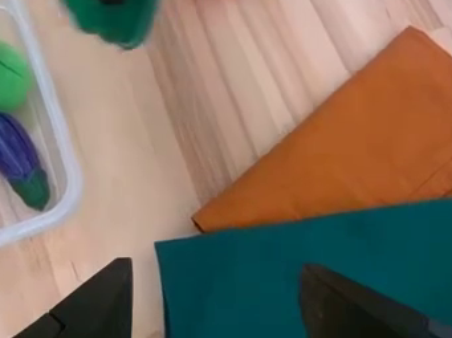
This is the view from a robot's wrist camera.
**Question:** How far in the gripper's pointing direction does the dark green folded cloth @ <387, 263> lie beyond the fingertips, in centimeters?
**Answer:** 15 centimeters

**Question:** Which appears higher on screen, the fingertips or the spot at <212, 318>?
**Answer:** the fingertips

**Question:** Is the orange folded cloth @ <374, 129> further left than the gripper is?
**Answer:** no

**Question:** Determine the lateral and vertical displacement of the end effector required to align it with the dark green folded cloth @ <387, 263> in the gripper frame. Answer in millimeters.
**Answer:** right: 131 millimeters, down: 77 millimeters

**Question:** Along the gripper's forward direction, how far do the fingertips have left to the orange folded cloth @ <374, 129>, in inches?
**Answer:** 9 inches

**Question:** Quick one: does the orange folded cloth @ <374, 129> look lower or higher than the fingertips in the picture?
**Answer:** higher

